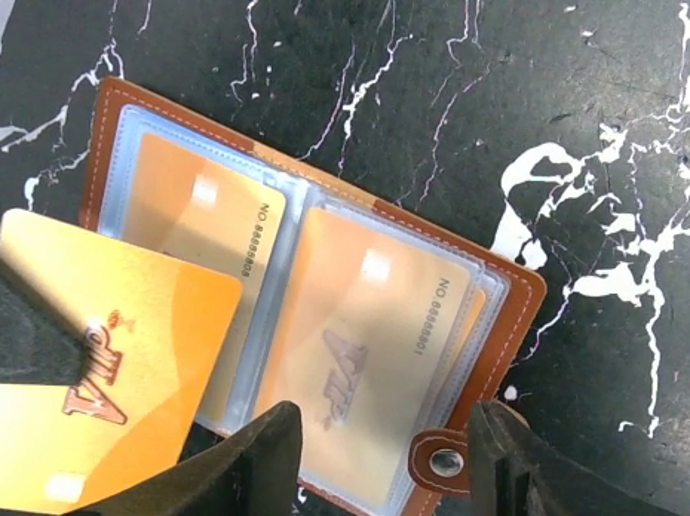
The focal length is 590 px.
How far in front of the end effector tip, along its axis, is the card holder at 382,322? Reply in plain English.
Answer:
Along where the gripper points, the separation between its tips and the card holder at 382,322 is 3.8 cm.
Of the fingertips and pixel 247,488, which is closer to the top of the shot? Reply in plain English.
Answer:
The fingertips are closer to the top edge than pixel 247,488.
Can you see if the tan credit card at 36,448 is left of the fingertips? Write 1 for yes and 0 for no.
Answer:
1
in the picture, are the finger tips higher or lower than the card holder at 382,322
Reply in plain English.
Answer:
In the picture, the finger tips appear lower than the card holder at 382,322.
